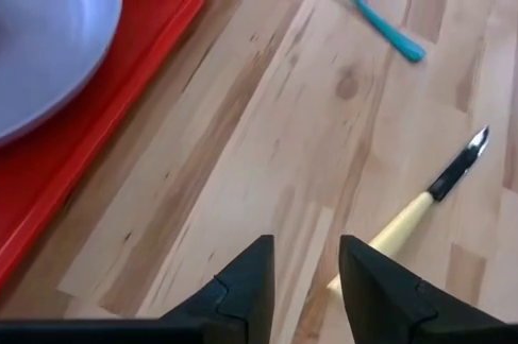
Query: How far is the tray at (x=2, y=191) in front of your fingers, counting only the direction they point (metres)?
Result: Approx. 0.081 metres.
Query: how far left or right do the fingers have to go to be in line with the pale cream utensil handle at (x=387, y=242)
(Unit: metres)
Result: About 0.061 metres to the right, I think.
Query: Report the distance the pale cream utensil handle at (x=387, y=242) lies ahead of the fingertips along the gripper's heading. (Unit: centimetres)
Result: 10.9 centimetres more.
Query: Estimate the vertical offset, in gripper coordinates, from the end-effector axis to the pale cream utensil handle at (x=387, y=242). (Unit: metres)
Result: In the gripper frame, the vertical correction needed to align with the pale cream utensil handle at (x=387, y=242) is 0.053 metres down.
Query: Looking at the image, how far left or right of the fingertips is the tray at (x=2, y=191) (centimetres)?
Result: For the tray at (x=2, y=191): 16.4 centimetres to the left.
